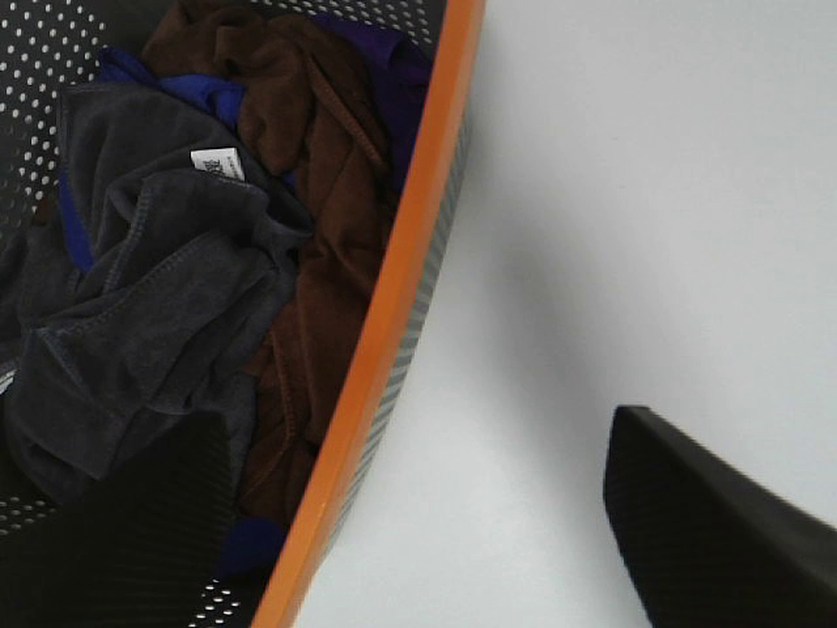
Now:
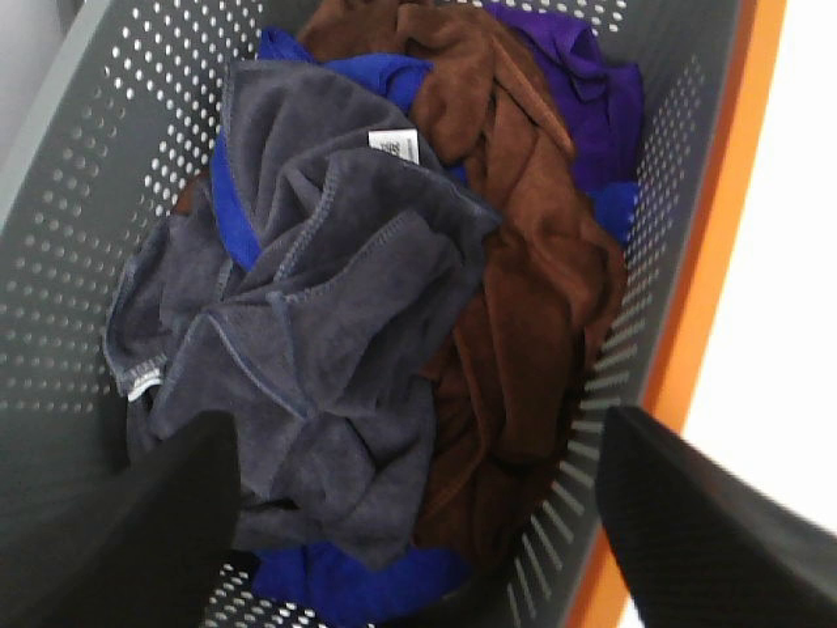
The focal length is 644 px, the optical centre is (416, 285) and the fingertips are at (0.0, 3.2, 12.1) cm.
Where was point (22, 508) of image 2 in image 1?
out of view
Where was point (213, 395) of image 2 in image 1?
[54, 396]
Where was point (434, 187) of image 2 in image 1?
[254, 201]
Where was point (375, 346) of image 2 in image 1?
[187, 353]
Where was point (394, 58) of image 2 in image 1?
[210, 80]
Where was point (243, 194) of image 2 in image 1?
[80, 211]
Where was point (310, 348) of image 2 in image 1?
[113, 362]
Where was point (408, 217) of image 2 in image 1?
[205, 240]
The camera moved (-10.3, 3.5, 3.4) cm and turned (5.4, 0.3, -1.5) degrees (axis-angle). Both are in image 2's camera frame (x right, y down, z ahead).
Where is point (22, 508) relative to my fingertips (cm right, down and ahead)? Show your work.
In image 1: out of view, so can't triangulate
Estimated depth ≈ 29.5 cm
Right of the camera ≈ -17.8 cm
Down from the camera ≈ 10.1 cm
Offset = (right, down, depth) - fingertips = (-17.8, 10.1, 29.5) - (0.0, 3.2, 12.1) = (-17.8, 6.9, 17.4) cm
Between the fingers? no
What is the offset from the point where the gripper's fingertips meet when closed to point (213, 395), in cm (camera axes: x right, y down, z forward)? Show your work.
In image 1: (54, 396)
Lens distortion: small
Without the rotation = (54, 396) rotated by (-5.4, -0.3, 1.5) degrees = (38, 450)
Shift in x = 38 - 213 = -175 px
Pixels from centre = 38 - 416 = -378 px
Depth = (focal length * move right - pixels from centre * move ahead) / shift = (644 * (-10.3) - (-378) * 3.4) / (-175) = (-6633.2 - (-1285.2)) / (-175) = -5348 / (-175) = 30.6 cm
Right of the camera = (x - centre x) * depth / focal length = (213 - 416) * 30.6 / 644 = -9.6 cm
Down from the camera = (y - centre y) * depth / focal length = (395 - 285) * 30.6 / 644 = 5.2 cm
Offset = (right, down, depth) - fingertips = (-9.6, 5.2, 30.6) - (0.0, 3.2, 12.1) = (-9.6, 2.0, 18.5) cm
Between the fingers? no
